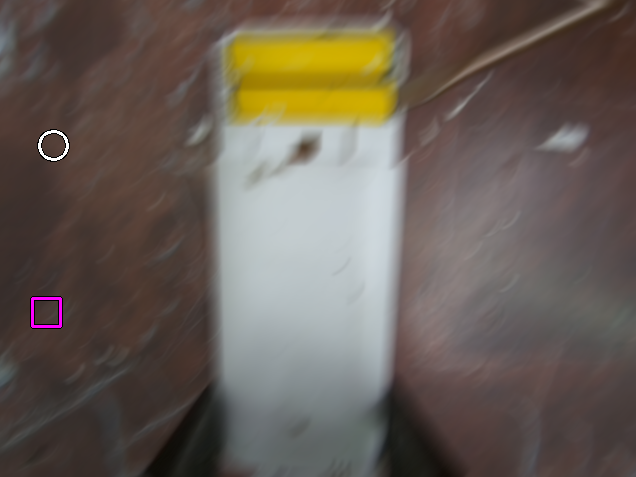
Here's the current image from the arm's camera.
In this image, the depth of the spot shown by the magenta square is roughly 10 centimetres.
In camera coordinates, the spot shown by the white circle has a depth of 9 centimetres.
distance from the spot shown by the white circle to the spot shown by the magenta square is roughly 6 centimetres
